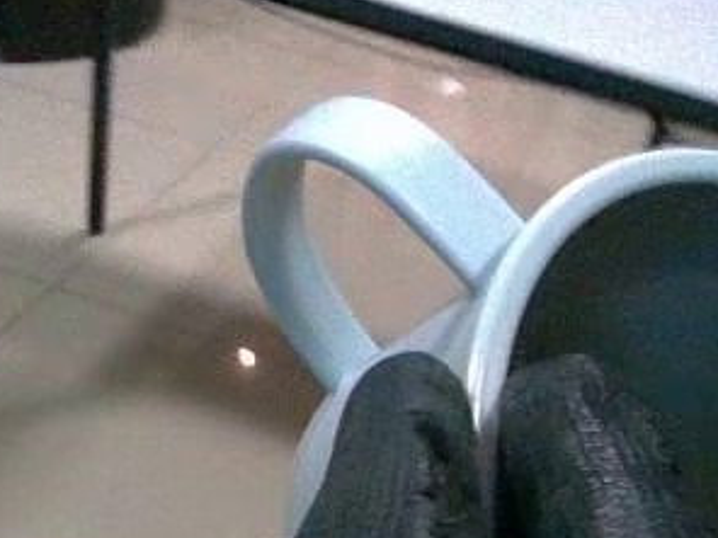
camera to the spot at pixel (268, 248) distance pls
Close to 14.0 cm.
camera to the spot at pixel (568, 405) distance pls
Close to 7.7 cm.
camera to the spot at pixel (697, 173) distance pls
Close to 11.3 cm.
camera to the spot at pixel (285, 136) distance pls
Close to 13.0 cm.
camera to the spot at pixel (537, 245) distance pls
Close to 10.0 cm.
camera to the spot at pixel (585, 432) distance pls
Close to 7.4 cm.
